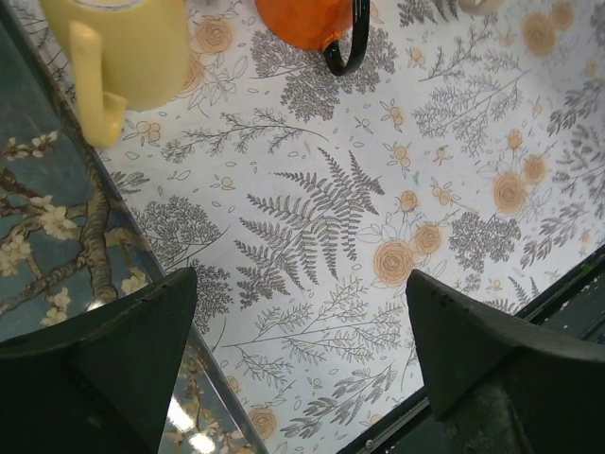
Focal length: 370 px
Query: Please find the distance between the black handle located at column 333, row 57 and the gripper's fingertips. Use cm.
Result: 22.0 cm
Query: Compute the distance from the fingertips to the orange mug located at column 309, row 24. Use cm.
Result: 21.7 cm
